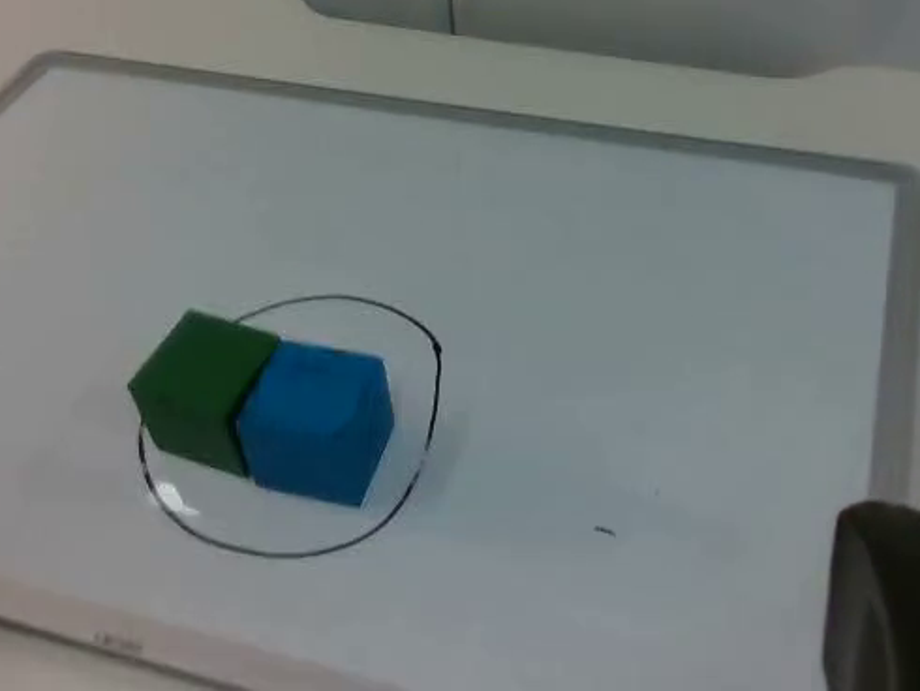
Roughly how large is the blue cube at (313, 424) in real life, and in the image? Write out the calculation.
Real size ~ 6.7 cm
Opposite edges: (299, 495), (330, 348)
Size in the image = sqrt((330 - 299)**2 + (495 - 348)**2) = 150 px
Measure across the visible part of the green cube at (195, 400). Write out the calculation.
Real size ~ 6.5 cm
Opposite edges: (179, 456), (220, 319)
Size in the image = sqrt((220 - 179)**2 + (456 - 319)**2) = 143 px
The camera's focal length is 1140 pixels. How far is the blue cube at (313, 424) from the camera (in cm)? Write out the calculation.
Depth = focal length * real size / size in the image = 1140 * 6.7 / 150 = 50.9 cm
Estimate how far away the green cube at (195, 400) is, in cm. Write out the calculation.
Depth = focal length * real size / size in the image = 1140 * 6.5 / 143 = 51.8 cm
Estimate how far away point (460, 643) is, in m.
0.460
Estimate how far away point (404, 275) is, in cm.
62.0
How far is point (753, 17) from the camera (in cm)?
76.9
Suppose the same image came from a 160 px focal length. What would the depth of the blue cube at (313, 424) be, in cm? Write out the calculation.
Depth = focal length * real size / size in the image = 160 * 6.7 / 150 = 7.1 cm
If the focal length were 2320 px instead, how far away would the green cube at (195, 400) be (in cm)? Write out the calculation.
Depth = focal length * real size / size in the image = 2320 * 6.5 / 143 = 105.5 cm
